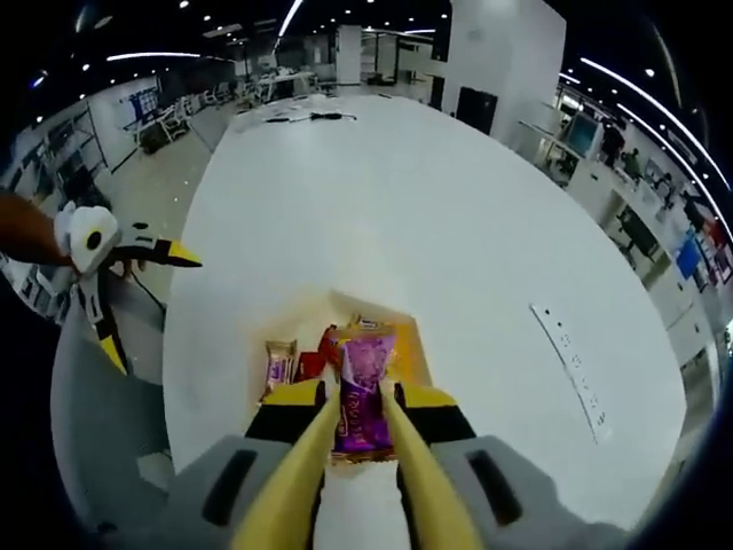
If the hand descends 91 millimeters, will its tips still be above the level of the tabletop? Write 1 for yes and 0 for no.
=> 1
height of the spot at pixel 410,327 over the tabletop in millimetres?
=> 30
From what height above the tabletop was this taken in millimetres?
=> 280
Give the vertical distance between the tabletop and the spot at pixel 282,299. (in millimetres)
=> 0
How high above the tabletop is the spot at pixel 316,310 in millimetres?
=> 16
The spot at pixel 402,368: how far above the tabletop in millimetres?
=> 16
